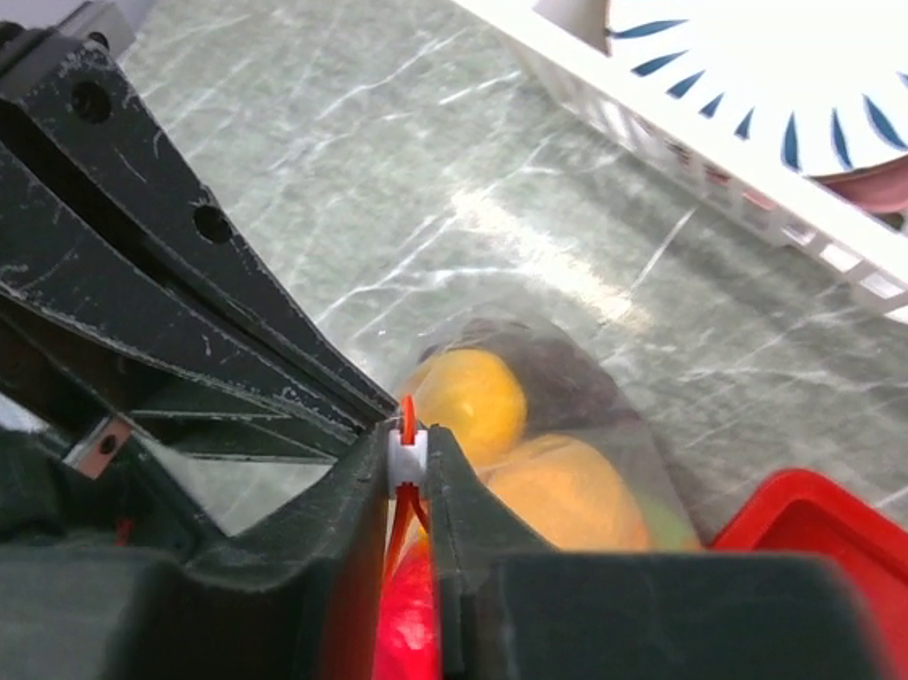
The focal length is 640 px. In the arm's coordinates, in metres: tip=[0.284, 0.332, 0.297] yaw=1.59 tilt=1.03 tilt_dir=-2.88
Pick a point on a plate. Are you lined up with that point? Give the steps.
Plate: at (813, 68)
Where the gripper would land if it went straight down: (407, 440)
Error right in the image ≈ 0.129 m
Error up in the image ≈ 0.187 m
Image right, in the arm's axes = (cos(yaw), sin(yaw)) = (cos(1.59), sin(1.59)) = (-0.019, 1.000)
Image up, in the arm's axes = (-sin(yaw), cos(yaw)) = (-1.000, -0.019)
Move = error right · image right + error up · image up = 0.129 · (-0.019, 1.000) + 0.187 · (-1.000, -0.019) = (-0.189, 0.125) m
Goal = tip + move = (0.284, 0.332) + (-0.189, 0.125) = (0.095, 0.457) m
Distance to move = √((-0.189)² + 0.125²) = 0.227 m
Lined up (within 0.02 m)? 0.227 ≥ 0.02, so no
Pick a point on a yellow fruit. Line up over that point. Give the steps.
Yellow fruit: at (555, 479)
Where the gripper would land if it went straight down: (407, 440)
Error right in the image ≈ 0.023 m
Error up in the image ≈ -0.011 m
Image right, in the arm's axes = (cos(yaw), sin(yaw)) = (cos(1.59), sin(1.59)) = (-0.019, 1.000)
Image up, in the arm's axes = (-sin(yaw), cos(yaw)) = (-1.000, -0.019)
Move = error right · image right + error up · image up = 0.023 · (-0.019, 1.000) + (-0.011) · (-1.000, -0.019) = (0.011, 0.023) m
Goal = tip + move = (0.284, 0.332) + (0.011, 0.023) = (0.295, 0.355) m
Distance to move = √(0.011² + 0.023²) = 0.025 m
Already lined up (within 0.02 m)? 0.025 ≥ 0.02, so no
